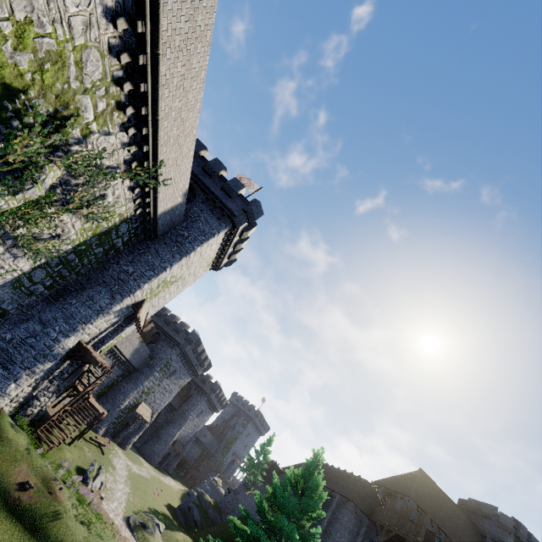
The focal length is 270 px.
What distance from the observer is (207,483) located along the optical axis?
50281mm

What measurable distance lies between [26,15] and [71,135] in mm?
3562

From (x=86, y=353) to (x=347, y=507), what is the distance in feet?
101

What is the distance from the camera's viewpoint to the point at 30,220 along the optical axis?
1104 centimetres

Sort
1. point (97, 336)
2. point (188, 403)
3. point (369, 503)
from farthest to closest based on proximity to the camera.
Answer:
point (188, 403), point (369, 503), point (97, 336)

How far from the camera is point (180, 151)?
14.8m

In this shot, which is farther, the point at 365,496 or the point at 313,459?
the point at 365,496

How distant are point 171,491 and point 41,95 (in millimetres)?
55706

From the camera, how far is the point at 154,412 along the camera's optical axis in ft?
141

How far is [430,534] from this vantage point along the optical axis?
26.0 m

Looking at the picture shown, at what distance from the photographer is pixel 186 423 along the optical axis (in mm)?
53625

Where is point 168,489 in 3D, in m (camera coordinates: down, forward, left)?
(34.96, 43.28, 16.43)

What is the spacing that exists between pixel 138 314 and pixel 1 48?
1608cm

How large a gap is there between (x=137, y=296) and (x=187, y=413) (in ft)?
142

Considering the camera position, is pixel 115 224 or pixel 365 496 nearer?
pixel 115 224

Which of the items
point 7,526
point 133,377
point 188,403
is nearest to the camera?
point 7,526

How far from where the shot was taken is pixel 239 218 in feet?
77.7

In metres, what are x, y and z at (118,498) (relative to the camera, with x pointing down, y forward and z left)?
(20.48, 24.41, 13.69)

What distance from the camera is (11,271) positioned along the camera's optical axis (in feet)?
41.5

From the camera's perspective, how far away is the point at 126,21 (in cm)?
844

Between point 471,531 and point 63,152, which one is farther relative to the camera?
point 471,531

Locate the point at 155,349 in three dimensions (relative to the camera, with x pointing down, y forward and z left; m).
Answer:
(11.94, 41.31, 17.62)

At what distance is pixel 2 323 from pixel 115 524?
16.9m
